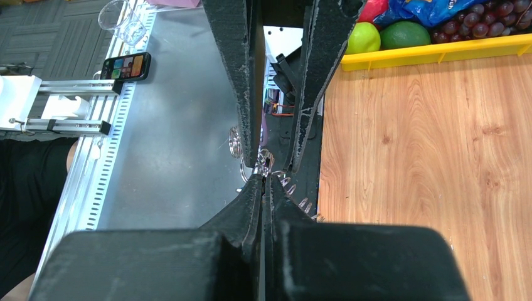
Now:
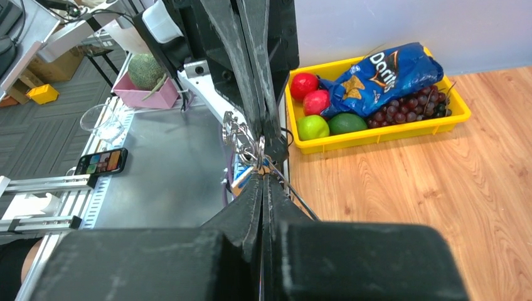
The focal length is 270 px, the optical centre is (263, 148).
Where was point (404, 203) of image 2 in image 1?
[455, 138]
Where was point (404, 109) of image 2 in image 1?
[489, 18]
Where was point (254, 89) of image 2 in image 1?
moved
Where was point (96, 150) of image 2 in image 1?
[120, 54]
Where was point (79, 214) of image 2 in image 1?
[108, 120]
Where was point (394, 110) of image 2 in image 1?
[475, 18]
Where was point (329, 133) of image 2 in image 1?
[380, 46]
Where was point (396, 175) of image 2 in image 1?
[454, 104]
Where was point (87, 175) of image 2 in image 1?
[112, 81]
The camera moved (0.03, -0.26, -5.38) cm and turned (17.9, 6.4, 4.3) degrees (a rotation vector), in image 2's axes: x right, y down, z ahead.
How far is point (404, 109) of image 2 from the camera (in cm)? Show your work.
Same point in image 1: (489, 18)
Lens distortion: small
With the camera's turn undone = (489, 18) rotated by (-17.9, -6.4, -4.3) degrees = (419, 104)
Parallax in x = 419 − 404 = 15 px
Pixels from centre = 419 − 263 = 156 px
Depth = (focal length × move right − pixels from centre × move ahead) ÷ parallax = (270 × 0.03 − 156 × (-5.38)) ÷ 15 = (8.1 − (-839.28)) ÷ 15 = 847.38 ÷ 15 = 56.5 cm
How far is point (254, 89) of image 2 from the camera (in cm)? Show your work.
Same point in image 1: it moved, so can't triangulate
Estimated depth ≈ 11.9 cm
